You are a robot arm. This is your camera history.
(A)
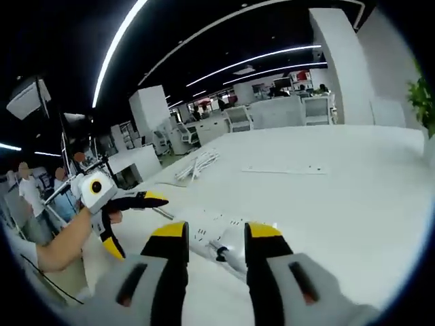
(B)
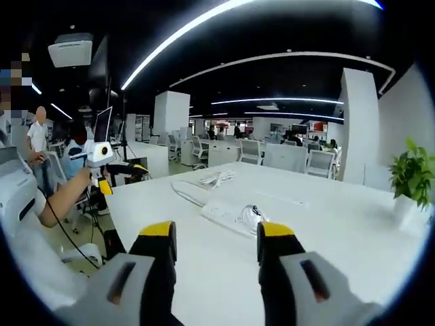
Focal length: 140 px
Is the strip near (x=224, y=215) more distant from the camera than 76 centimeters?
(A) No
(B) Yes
A
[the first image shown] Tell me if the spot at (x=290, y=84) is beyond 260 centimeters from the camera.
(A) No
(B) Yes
B
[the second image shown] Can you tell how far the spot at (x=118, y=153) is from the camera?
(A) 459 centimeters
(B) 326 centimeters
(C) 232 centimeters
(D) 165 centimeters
D
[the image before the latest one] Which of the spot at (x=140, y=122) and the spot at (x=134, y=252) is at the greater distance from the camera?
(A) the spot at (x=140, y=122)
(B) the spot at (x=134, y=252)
A
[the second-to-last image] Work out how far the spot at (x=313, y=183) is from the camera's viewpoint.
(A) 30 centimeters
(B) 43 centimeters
A
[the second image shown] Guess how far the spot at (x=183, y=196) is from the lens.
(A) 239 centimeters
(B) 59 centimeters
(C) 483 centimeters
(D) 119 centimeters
B
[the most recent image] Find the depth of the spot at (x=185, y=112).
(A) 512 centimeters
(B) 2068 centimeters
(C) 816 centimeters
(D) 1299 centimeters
A
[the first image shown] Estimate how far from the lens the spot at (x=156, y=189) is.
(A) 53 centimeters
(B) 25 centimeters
A
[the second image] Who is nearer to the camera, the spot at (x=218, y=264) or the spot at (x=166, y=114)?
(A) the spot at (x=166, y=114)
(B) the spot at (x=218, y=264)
B
